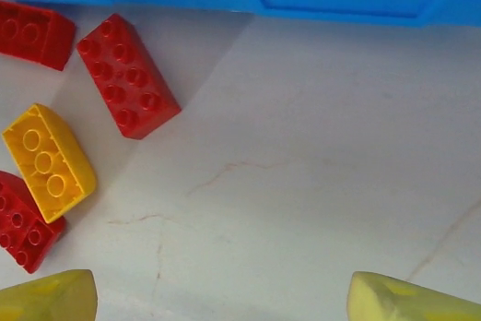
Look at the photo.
In this gripper camera view, is the yellow lego @ (50, 159) narrow enough to fit between fingers that open to 8 centimetres? Return a boolean.
Answer:
true
To reach the yellow lego @ (50, 159), which way would the red lego @ (134, 89) need to slide across the image, right or left?
Answer:
left
Quick check: is the red lego @ (134, 89) more than 1 centimetre wide? Return a boolean.
Answer:
true
Determine whether the yellow lego @ (50, 159) is down or up from the red lego @ (134, 89) in the image.
Answer:
down
